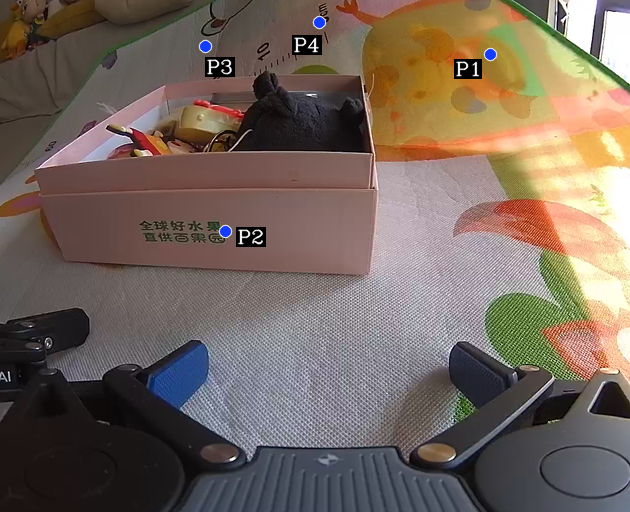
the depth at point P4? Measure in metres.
roughly 0.428 meters
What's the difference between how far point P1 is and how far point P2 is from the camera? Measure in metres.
roughly 0.155 meters
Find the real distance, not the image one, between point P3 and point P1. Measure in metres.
roughly 0.485 meters
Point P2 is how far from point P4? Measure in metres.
roughly 0.394 meters
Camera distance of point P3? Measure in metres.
roughly 0.569 meters
